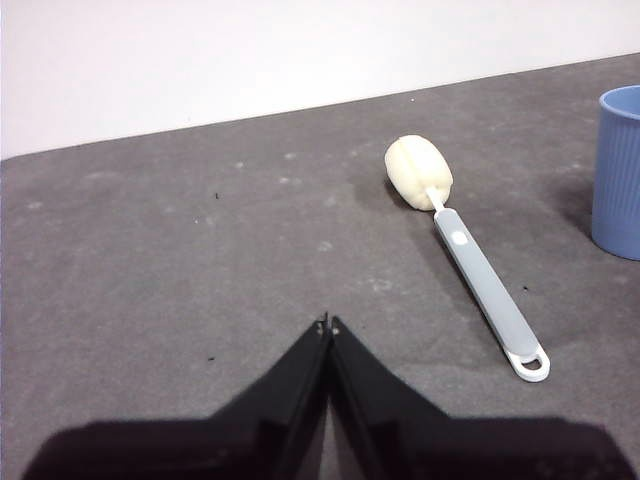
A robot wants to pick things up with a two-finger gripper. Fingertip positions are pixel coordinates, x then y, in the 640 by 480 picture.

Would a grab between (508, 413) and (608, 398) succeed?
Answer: No

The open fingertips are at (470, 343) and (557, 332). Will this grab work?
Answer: No

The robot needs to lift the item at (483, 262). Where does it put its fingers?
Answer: [[452, 290], [507, 282]]

